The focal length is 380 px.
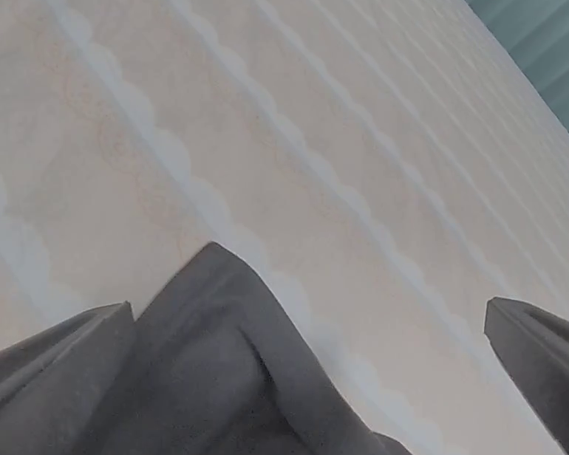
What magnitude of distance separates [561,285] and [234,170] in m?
0.396

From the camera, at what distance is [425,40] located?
0.446m

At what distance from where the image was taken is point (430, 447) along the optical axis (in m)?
0.195

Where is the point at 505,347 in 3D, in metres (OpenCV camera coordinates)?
(0.053, 0.032, 0.087)

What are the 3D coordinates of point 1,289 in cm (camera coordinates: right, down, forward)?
(-9.5, 2.6, 11.7)

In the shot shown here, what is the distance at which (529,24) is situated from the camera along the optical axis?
3.219 feet

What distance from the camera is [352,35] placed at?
32.6cm

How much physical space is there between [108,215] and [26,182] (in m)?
0.034

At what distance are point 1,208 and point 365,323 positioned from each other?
173 mm

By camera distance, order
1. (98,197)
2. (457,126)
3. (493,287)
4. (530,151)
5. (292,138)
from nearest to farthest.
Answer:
(98,197) < (292,138) < (493,287) < (457,126) < (530,151)

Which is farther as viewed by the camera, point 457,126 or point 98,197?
point 457,126

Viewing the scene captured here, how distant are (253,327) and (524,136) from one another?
1.922 feet

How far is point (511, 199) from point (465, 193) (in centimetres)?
10.9

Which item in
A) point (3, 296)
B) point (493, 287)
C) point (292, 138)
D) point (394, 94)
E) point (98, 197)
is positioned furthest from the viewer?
point (394, 94)

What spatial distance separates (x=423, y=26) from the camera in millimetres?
474

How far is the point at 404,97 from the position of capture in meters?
0.333

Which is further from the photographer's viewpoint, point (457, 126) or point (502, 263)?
point (457, 126)

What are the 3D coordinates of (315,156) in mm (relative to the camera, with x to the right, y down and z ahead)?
(18, -43, 229)

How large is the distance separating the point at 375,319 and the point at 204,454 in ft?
0.375

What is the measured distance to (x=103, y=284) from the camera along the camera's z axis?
0.138 m

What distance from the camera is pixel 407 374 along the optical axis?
0.206 m

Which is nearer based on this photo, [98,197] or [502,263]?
[98,197]

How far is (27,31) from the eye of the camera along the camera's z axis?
0.146m
